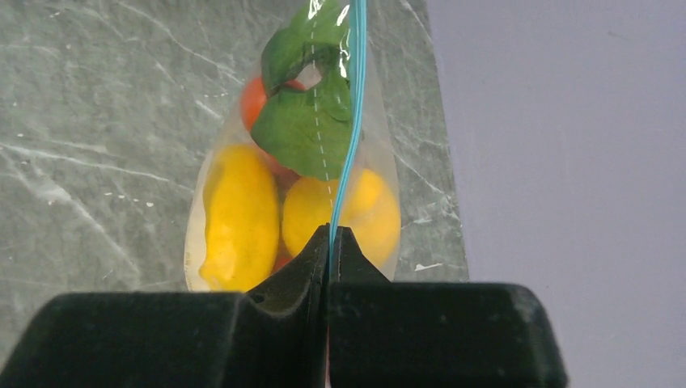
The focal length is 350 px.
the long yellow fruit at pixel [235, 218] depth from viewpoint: 7.8 inches
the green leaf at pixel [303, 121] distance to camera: 5.9 inches
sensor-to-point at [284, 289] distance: 3.2 inches
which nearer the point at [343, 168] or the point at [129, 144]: The point at [343, 168]
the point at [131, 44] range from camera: 11.7 inches
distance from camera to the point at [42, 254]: 9.7 inches
